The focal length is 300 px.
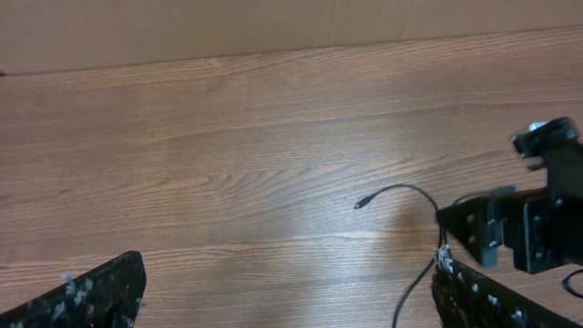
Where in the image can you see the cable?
[408, 186]

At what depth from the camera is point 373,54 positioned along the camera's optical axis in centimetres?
61.1

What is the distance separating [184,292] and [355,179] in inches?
13.68

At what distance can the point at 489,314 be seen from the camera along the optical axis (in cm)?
7.0

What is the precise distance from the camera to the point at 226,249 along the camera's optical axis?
0.503m

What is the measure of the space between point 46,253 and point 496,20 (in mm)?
946

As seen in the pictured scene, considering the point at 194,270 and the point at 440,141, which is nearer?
the point at 194,270

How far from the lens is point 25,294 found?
19.22 inches

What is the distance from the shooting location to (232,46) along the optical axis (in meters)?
0.592

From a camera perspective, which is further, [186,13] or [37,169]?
[37,169]

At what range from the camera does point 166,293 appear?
19.08 inches

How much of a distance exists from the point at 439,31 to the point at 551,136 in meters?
0.423

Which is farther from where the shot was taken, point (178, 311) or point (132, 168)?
point (132, 168)

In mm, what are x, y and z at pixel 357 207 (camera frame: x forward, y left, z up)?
(520, -114, -75)

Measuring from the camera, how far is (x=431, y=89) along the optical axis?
0.585 m

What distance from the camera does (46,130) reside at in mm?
574

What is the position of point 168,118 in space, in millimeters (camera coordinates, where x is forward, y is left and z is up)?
(577, 243, 89)

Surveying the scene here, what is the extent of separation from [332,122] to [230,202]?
0.241 meters
